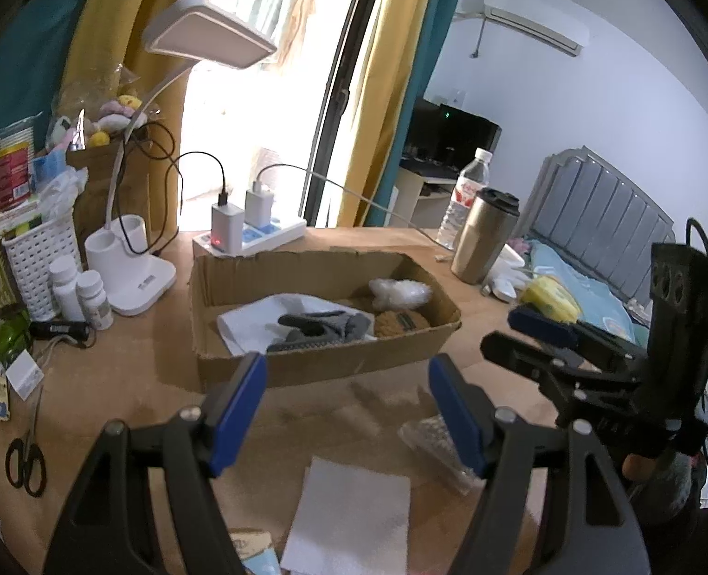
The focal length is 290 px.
Q: is the camera less than 6 inches away from the white cloth at <250, 322>
True or false? Write NOT_FOUND for anything that's not in the picture.
A: false
Q: Find the depth of the surface at <560, 365>. Roughly is fine.
A: 4 inches
Q: Give a pixel on the counter, and its distance along the optical axis in inches. Write NOT_FOUND for anything that's not in the picture.
A: <115, 385>, 7 inches
Q: Tell me how far into the scene the surface at <155, 412> sits, measured from the camera. Roughly is fine.
A: 7 inches
Q: Is a cardboard box visible? True or false?
A: true
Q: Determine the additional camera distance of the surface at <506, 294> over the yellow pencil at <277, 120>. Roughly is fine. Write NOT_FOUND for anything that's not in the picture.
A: NOT_FOUND
Q: Which of the bubble-wrap wad at <401, 292> and the surface at <437, 518> is at the greater distance from the camera? Write NOT_FOUND for anything that's not in the picture.
A: the bubble-wrap wad at <401, 292>
